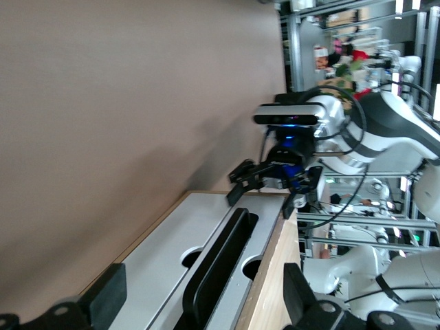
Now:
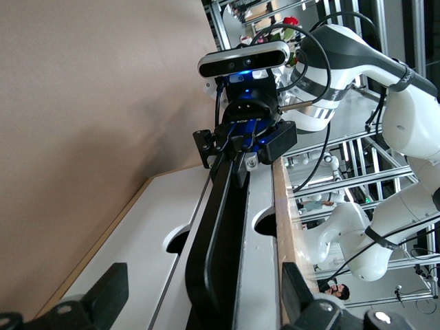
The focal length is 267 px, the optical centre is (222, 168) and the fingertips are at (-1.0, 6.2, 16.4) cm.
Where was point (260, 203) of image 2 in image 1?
[254, 249]
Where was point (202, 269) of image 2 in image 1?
[194, 291]
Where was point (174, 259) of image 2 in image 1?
[184, 272]
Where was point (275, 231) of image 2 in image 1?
[254, 276]
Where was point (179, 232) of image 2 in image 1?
[194, 250]
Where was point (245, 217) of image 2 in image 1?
[239, 257]
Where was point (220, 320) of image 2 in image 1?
[197, 326]
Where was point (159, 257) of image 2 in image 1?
[175, 267]
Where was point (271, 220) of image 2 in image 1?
[258, 264]
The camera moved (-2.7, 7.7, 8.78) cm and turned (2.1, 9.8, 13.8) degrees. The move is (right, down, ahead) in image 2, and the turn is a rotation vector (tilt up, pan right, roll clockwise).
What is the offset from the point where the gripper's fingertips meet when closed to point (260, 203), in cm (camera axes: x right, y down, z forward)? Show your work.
In image 1: (254, 249)
Lens distortion: small
Corrected for the turn = (254, 249) rotated by (-2.1, -9.8, -13.8) degrees = (228, 254)
Parallax in y = 254 - 203 = 51 px
Pixels from centre = 254 - 168 = 86 px
Depth = (focal length * move down - pixels from centre * move ahead) / parallax = (267 * 7.7 - 86 * 8.78) / 51 = (2055.9 - 755.08) / 51 = 1300.82 / 51 = 25.5 cm
Right of the camera = (x - centre x) * depth / focal length = (260 - 222) * 25.5 / 267 = 3.6 cm
Down from the camera = (y - centre y) * depth / focal length = (203 - 168) * 25.5 / 267 = 3.3 cm
Offset = (right, down, depth) - fingertips = (3.6, 3.3, 25.5) - (-1.0, 6.2, 16.4) = (4.6, -2.9, 9.1) cm
If I closed now, would that point be between the fingertips? no
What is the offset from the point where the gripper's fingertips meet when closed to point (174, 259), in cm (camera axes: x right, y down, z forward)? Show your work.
In image 1: (184, 272)
Lens distortion: small
Corrected for the turn = (184, 272) rotated by (-2.1, -9.8, -13.8) degrees = (164, 299)
Parallax in y = 299 - 259 = 40 px
Pixels from centre = 299 - 168 = 131 px
Depth = (focal length * move down - pixels from centre * move ahead) / parallax = (267 * 7.7 - 131 * 8.78) / 40 = (2055.9 - 1150.18) / 40 = 905.72 / 40 = 22.6 cm
Right of the camera = (x - centre x) * depth / focal length = (174 - 222) * 22.6 / 267 = -4.1 cm
Down from the camera = (y - centre y) * depth / focal length = (259 - 168) * 22.6 / 267 = 7.7 cm
Offset = (right, down, depth) - fingertips = (-4.1, 7.7, 22.6) - (-1.0, 6.2, 16.4) = (-3.1, 1.5, 6.2) cm
If I closed now, would that point be between the fingertips? no
